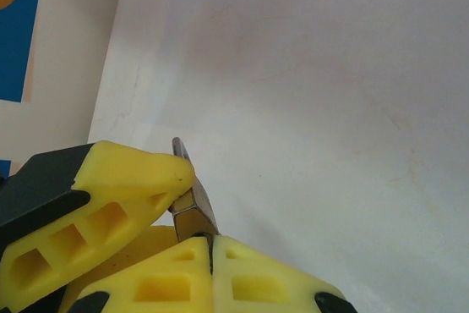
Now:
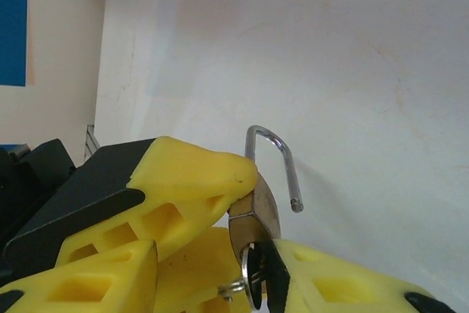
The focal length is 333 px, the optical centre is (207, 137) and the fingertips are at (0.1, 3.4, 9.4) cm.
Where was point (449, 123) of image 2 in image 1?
[463, 200]
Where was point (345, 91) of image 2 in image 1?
[354, 154]
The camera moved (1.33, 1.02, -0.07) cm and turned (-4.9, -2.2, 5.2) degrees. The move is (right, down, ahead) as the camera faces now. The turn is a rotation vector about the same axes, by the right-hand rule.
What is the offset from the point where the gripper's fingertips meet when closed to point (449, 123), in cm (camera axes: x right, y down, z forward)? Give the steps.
Match in image 1: (463, 200)
Lens distortion: small
Corrected for the turn = (463, 200) rotated by (4.9, 2.2, -5.2) degrees = (485, 148)
Shift in x = 485 - 449 = 36 px
Pixels from centre = 485 - 207 = 278 px
Depth = (focal length × move right - pixels from centre × move ahead) / shift = (333 × 1.33 - 278 × (-0.07)) / 36 = (442.89 - (-19.46)) / 36 = 462.35 / 36 = 12.8 cm
Right of the camera = (x - centre x) × depth / focal length = (449 - 207) × 12.8 / 333 = 9.3 cm
Down from the camera = (y - centre y) × depth / focal length = (123 - 137) × 12.8 / 333 = -0.5 cm
From the fingertips = (right, down, depth) - fingertips = (9.3, -0.5, 12.8) - (0.1, 3.4, 9.4) = (9.2, -3.9, 3.4) cm
Would the fingertips close on that exact spot? no
